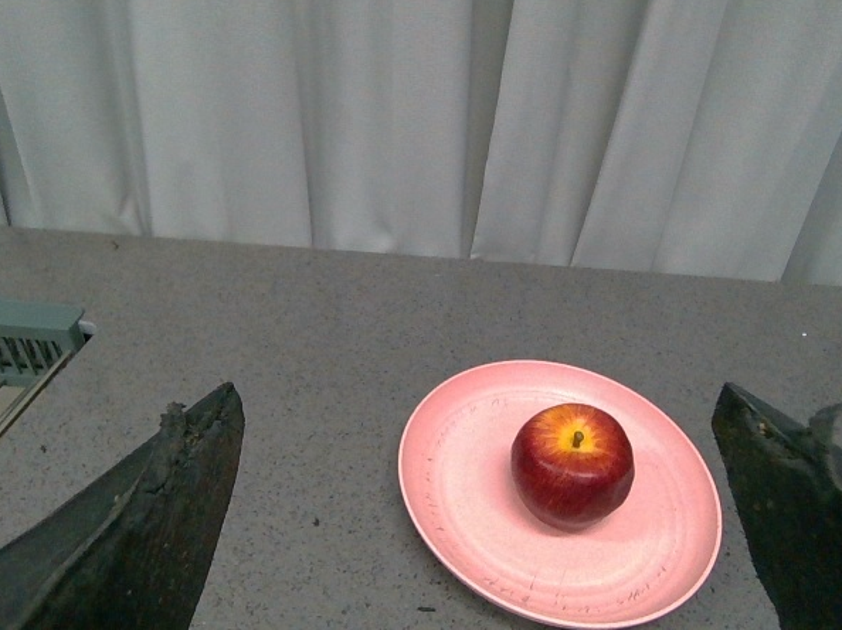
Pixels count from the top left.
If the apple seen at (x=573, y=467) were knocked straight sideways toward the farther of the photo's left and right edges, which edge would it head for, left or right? left
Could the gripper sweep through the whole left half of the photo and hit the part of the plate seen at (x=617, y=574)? no
